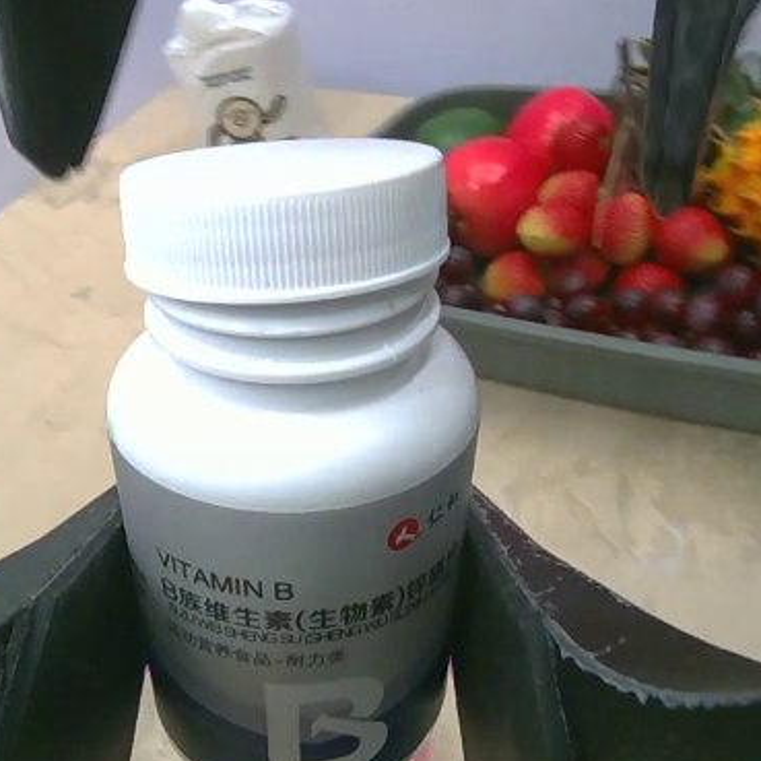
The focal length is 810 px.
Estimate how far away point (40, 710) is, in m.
0.085
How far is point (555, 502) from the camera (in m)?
0.403
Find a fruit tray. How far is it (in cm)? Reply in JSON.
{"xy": [739, 392], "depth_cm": 38.1}
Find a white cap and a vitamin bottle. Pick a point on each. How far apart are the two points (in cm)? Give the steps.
White cap: at (322, 217), depth ≈ 8.0 cm
Vitamin bottle: at (295, 407), depth ≈ 9.1 cm
Offset in the image plane ≈ 2.0 cm
Depth offset = 9.1 − 8.0 = 1.1 cm
Straight-line distance = √(offset in the image plane² + depth offset²) = √(2.0² + 1.1²) = 2.3 cm
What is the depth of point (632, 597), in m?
0.360
